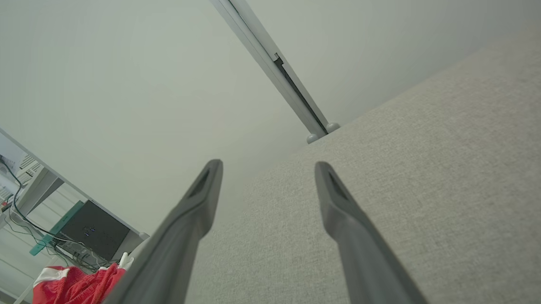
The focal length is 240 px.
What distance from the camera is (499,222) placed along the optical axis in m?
0.155

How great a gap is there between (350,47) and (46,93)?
0.958 meters

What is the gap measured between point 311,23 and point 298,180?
0.413 m

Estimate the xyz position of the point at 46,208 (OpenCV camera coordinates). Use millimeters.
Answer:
(-2411, 615, 2414)

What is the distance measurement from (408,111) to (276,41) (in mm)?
394

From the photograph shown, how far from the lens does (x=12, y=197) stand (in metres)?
1.221

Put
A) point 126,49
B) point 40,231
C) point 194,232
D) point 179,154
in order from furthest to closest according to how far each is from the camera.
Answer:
point 40,231 > point 179,154 > point 126,49 > point 194,232

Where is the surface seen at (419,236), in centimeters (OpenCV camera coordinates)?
(12.0, 6.8, 18.4)

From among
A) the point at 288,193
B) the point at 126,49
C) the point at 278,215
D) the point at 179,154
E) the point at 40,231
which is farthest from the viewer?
the point at 40,231

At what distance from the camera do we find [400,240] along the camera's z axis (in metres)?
0.190

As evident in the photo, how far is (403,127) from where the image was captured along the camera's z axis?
0.958 ft

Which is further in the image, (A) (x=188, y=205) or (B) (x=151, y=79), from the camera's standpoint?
(B) (x=151, y=79)

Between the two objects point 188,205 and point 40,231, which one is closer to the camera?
point 188,205

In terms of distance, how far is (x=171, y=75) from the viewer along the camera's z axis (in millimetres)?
665

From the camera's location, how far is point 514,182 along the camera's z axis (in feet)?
0.547

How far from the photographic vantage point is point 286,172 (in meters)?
0.394

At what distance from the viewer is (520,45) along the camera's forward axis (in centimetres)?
27.1

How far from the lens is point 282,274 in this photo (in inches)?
9.33

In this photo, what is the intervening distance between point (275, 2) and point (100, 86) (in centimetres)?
58.2

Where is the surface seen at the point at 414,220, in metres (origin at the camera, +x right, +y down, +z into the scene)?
(0.124, 0.059, 0.195)

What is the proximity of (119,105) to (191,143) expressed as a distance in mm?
252

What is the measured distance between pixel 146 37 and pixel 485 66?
2.358 feet
